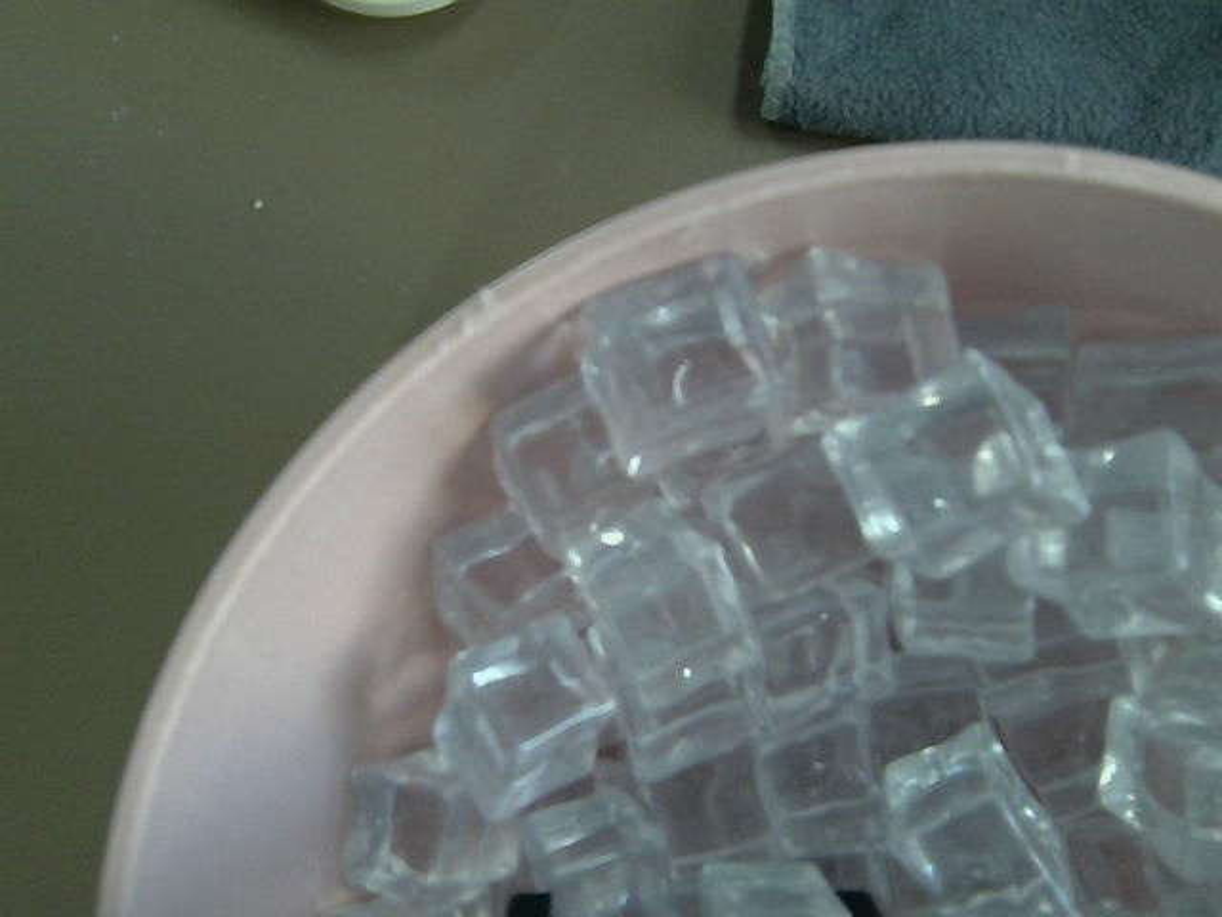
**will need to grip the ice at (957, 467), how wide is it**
~34 mm.

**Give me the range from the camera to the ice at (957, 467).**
~146 mm.

